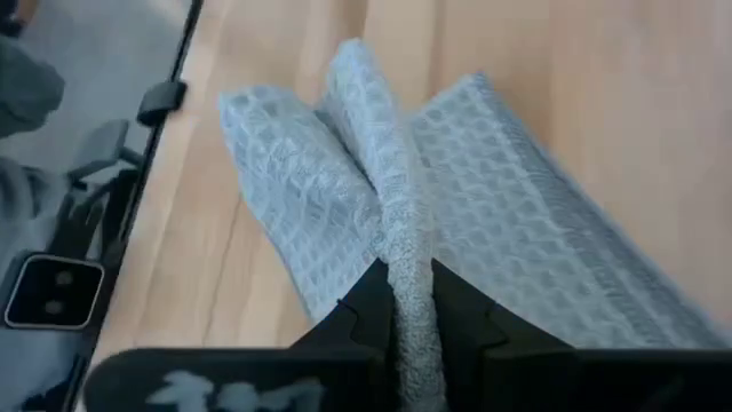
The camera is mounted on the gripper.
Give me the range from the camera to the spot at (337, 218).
Close to 12.2 centimetres.
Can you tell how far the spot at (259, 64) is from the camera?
25.8 centimetres or so.
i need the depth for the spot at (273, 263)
Depth: 19.1 centimetres.
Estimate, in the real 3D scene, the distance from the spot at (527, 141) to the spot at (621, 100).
About 3.3 centimetres, straight-line.
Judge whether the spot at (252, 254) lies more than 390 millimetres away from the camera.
No
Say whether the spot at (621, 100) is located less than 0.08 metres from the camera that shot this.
No
